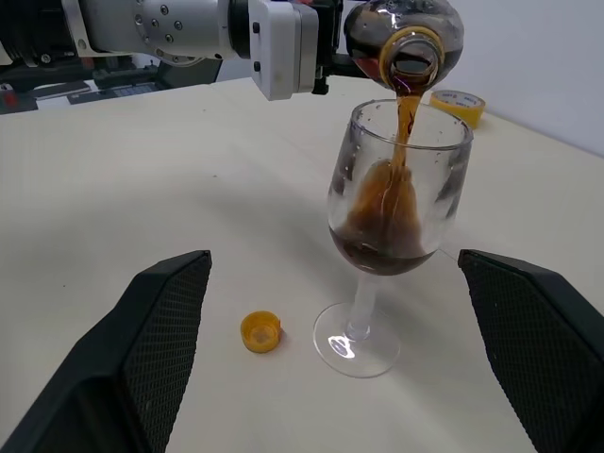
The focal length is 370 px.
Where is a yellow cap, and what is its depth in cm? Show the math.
Pixel: (260, 326)
Endpoints: (260, 311), (260, 352)
Apparent size = 352 - 311 = 41 px
Physical size ≈ 3.1 cm
Distance = focal length · physical size / apparent size = 370 · 3.1 / 41 = 28.0 cm
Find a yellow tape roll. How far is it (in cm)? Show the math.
Pixel: (466, 106)
Endpoints: (437, 91), (481, 115)
Apparent size = √((481 - 437)² + (115 - 91)²) = 50 px
Physical size ≈ 8.4 cm
Distance = focal length · physical size / apparent size = 370 · 8.4 / 50 = 62.2 cm
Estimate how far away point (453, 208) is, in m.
0.21
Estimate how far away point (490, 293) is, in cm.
8.8
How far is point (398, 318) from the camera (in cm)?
31.5
